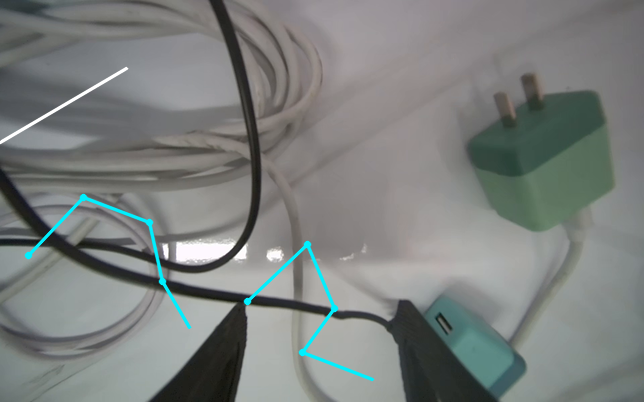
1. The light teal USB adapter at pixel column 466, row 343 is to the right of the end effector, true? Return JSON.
{"value": true}
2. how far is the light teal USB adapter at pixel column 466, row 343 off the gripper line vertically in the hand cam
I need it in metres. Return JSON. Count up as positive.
{"up_m": -0.030}
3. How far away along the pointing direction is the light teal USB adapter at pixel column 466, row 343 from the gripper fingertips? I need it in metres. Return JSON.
{"value_m": 0.011}
